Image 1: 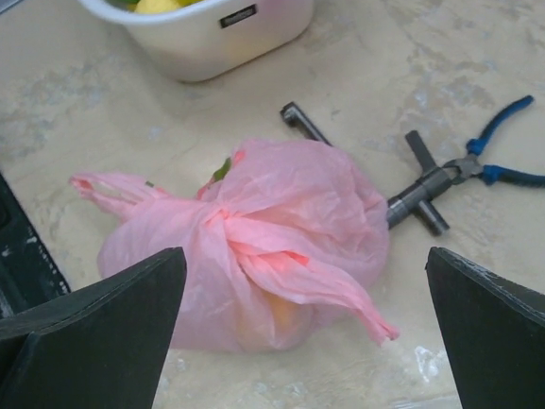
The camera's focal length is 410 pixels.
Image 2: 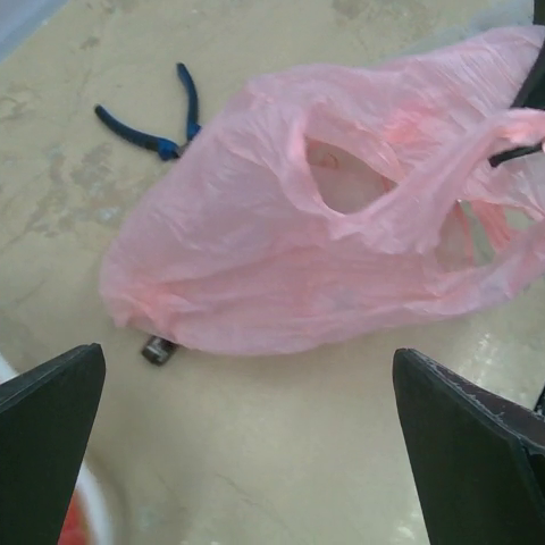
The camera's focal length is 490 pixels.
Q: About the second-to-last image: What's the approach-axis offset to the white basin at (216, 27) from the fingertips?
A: about 35.6cm
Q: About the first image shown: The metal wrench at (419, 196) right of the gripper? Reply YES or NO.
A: YES
